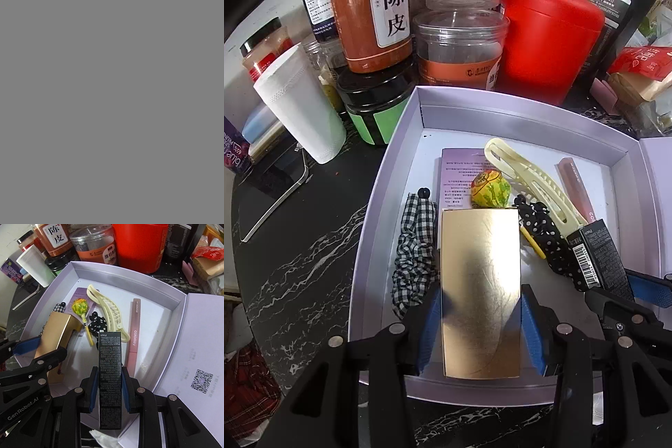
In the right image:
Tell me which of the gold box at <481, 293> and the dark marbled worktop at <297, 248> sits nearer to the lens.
The gold box.
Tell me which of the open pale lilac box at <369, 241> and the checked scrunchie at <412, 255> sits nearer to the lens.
The open pale lilac box.
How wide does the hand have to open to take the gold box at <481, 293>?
4.1 cm.
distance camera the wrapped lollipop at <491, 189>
14.0 cm.
